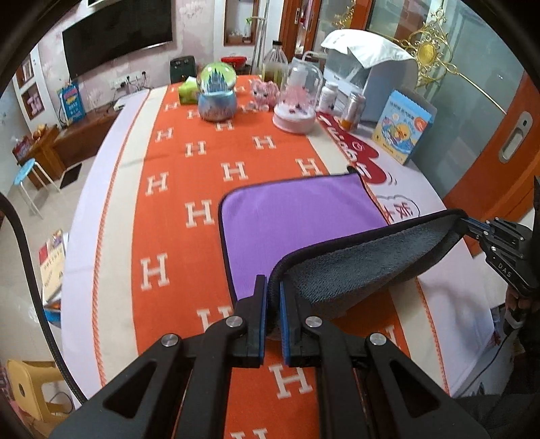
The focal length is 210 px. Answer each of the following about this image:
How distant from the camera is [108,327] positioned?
0.206 m

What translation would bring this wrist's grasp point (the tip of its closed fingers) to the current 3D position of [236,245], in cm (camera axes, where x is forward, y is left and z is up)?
(16.3, 4.7, 1.1)

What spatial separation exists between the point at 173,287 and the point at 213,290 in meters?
0.057

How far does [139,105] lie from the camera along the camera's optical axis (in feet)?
1.723

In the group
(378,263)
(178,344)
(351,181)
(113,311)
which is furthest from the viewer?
(351,181)

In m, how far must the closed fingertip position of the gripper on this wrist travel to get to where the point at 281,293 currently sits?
0.032

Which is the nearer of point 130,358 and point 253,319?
point 253,319

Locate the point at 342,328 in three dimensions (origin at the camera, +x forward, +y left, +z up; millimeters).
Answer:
(246, -99, -135)

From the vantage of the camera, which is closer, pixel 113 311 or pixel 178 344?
pixel 178 344

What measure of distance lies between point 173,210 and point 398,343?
1.373 feet

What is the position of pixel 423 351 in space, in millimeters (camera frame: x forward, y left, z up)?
(225, -253, -202)

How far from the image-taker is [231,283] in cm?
26.5

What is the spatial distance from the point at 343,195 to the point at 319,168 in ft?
0.269

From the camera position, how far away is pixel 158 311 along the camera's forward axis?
234 millimetres

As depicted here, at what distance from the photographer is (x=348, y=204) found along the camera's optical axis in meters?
0.355

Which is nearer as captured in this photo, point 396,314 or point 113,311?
point 113,311

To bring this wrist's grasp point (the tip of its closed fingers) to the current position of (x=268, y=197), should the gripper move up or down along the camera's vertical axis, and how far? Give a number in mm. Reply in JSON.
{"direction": "up", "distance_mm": 87}

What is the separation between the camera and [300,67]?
1.140 ft

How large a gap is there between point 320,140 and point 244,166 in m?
0.212

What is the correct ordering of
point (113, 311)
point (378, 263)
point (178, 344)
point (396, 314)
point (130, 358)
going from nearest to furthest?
point (178, 344) < point (378, 263) < point (130, 358) < point (113, 311) < point (396, 314)

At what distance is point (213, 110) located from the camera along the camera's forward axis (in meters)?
0.436

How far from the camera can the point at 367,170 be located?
0.429 metres

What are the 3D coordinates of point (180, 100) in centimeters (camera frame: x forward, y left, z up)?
(50.7, 27.2, 39.3)

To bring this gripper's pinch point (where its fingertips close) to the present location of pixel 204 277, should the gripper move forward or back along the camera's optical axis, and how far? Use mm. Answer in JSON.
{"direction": "forward", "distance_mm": 138}

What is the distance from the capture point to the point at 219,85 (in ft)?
1.341

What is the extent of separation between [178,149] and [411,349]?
1.912 feet

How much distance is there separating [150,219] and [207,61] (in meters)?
1.929
